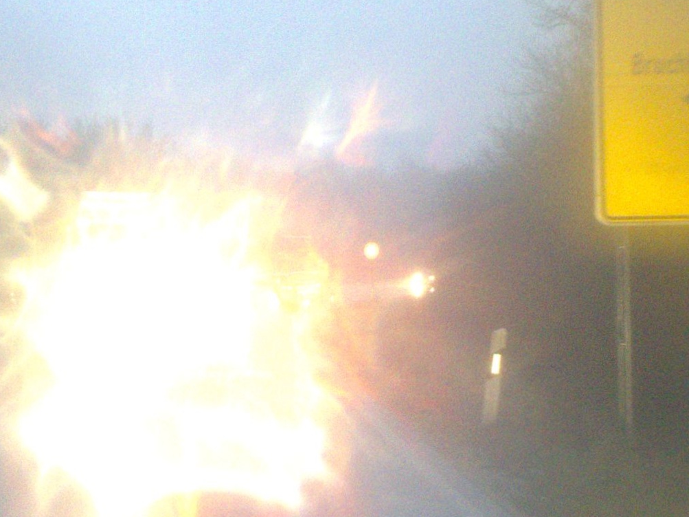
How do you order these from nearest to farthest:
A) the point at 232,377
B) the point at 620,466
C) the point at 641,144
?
the point at 620,466, the point at 641,144, the point at 232,377

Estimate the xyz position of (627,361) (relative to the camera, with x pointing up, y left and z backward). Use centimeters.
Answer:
(-86, -237, -1987)

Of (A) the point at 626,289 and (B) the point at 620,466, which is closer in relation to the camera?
(B) the point at 620,466

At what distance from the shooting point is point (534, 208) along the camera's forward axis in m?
19.9

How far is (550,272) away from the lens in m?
20.0

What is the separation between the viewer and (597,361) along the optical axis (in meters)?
19.9

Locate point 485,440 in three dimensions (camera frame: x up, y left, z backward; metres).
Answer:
(-1.52, -1.19, -19.88)

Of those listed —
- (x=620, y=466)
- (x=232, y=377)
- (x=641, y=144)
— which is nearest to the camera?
(x=620, y=466)

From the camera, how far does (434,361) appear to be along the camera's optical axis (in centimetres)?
1991

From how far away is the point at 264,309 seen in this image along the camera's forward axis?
2918cm

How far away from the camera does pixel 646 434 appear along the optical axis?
19853mm

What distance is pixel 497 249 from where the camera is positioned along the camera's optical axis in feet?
65.6

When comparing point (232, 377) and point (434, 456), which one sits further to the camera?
point (232, 377)

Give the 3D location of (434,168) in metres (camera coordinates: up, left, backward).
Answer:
(0.75, -0.75, -19.85)

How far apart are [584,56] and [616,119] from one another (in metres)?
0.60

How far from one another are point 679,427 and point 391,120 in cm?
353

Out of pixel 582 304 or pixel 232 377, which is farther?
pixel 232 377

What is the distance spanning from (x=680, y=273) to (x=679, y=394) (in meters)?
1.00

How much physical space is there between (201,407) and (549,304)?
9.82m

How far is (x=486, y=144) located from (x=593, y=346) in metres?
1.92

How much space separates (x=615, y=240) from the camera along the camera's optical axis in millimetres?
19834

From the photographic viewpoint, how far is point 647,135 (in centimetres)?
1980

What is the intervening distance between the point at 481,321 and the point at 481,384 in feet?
1.77
